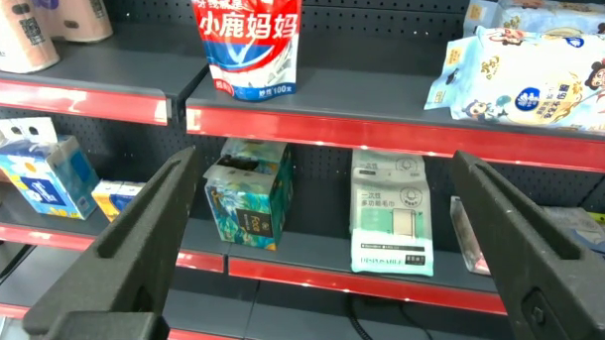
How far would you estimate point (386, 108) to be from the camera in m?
0.448

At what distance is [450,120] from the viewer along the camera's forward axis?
16.84 inches

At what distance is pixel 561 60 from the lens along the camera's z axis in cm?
36.6

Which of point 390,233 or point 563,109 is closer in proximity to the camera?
point 563,109

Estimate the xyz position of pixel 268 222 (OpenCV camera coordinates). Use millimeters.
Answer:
(-68, 105, 642)

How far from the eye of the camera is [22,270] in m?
1.019

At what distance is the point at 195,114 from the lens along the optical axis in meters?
0.453

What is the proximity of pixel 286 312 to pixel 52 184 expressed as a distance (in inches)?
26.13

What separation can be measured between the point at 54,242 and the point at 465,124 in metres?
0.858

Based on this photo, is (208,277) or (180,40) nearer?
(180,40)

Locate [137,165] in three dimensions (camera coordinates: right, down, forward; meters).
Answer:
(-0.444, -0.013, 0.872)

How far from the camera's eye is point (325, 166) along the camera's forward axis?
868 mm

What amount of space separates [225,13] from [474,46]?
309 mm

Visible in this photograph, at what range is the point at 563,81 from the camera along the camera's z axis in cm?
37.3

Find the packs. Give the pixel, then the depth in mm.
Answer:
(542, 80), 376 mm

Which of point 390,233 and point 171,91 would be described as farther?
point 390,233

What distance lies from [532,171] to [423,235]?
33.8cm

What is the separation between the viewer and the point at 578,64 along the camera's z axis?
0.365 m
